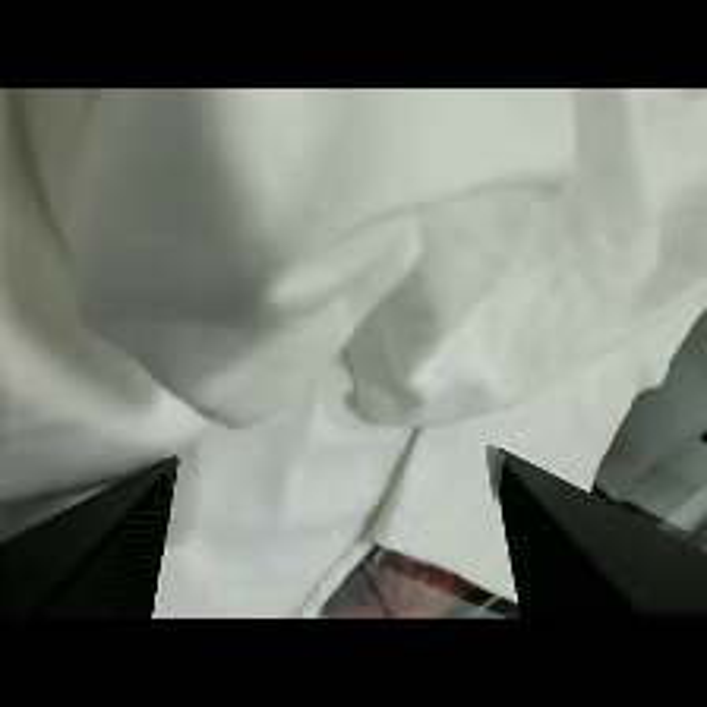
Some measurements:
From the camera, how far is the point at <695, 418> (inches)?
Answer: 23.1 in
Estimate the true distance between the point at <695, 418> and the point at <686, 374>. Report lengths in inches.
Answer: 3.0 in
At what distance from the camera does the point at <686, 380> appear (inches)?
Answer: 21.0 in
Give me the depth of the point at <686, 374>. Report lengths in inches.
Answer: 20.8 in
